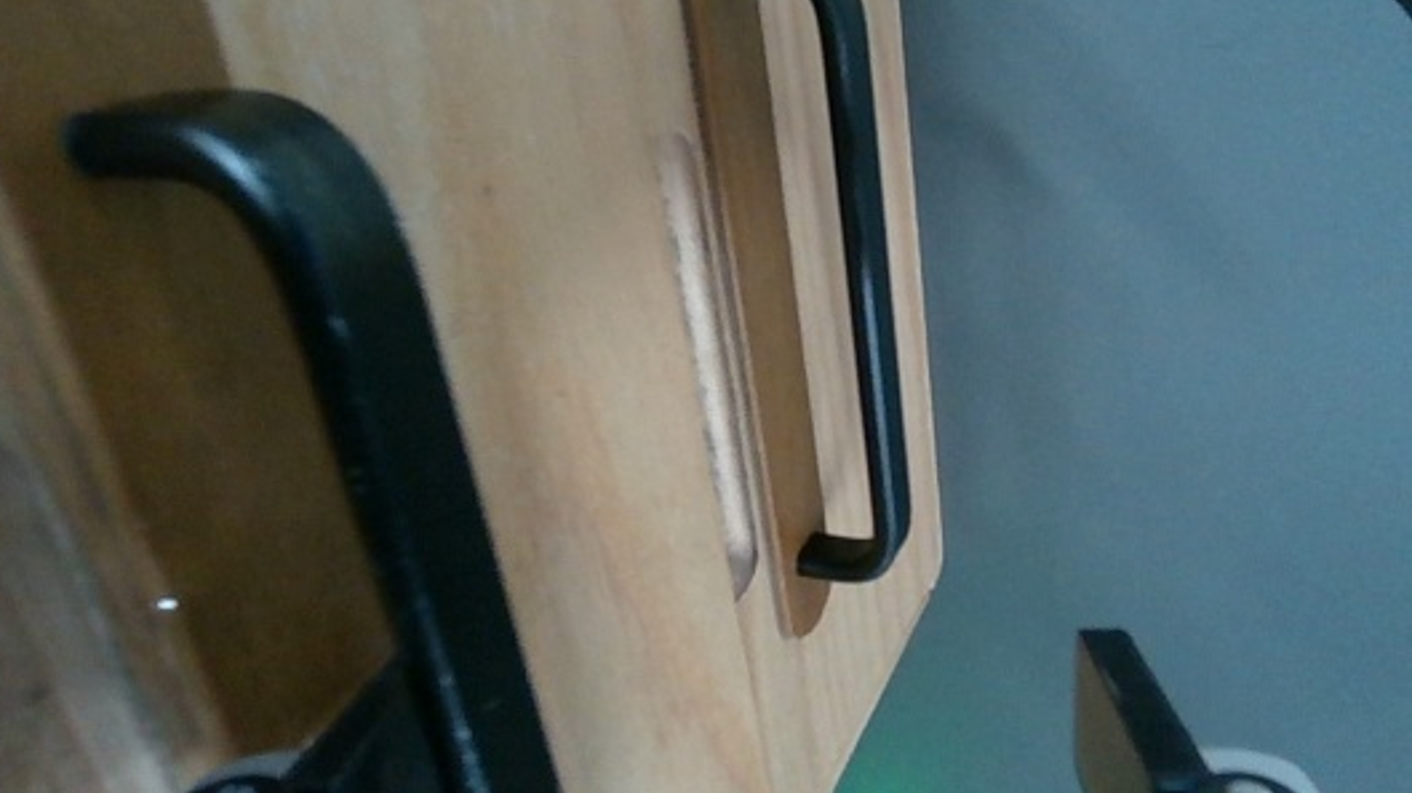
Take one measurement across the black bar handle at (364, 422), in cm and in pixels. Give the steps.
Physical span ≈ 9.1 cm
Opposite edges: (184, 94), (554, 768)
Span in the image = √((554 - 184)² + (768 - 94)²) = 769 px
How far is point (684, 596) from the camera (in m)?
0.23
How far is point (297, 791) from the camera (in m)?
0.10
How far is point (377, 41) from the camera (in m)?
0.14
